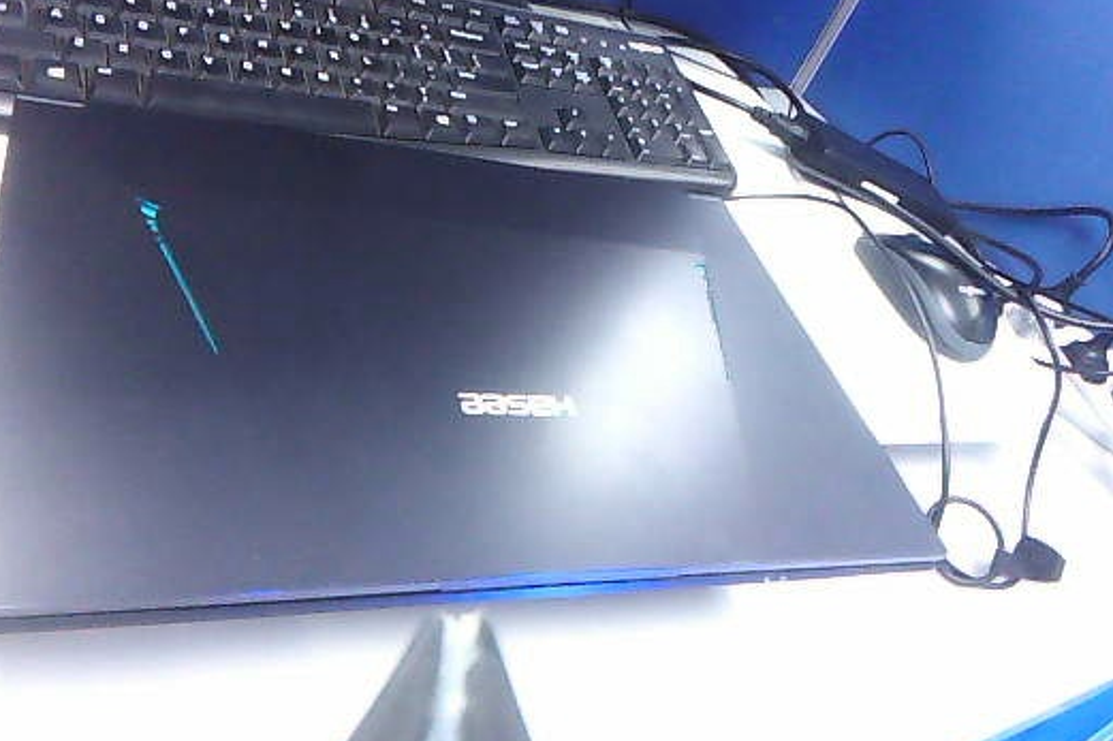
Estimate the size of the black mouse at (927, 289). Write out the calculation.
Real size ~ 9.9 cm
Endpoints: (861, 238), (993, 341)
Size in pixels = sqrt((993 - 861)**2 + (341 - 238)**2) = 167 px
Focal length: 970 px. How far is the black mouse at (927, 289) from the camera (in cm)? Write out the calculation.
Distance = focal length * real size / size in pixels = 970 * 9.9 / 167 = 57.5 cm
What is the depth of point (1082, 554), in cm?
55.9
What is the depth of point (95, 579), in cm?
25.7
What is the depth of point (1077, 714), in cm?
47.4
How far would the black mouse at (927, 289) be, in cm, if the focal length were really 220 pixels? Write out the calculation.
Distance = focal length * real size / size in pixels = 220 * 9.9 / 167 = 13.0 cm
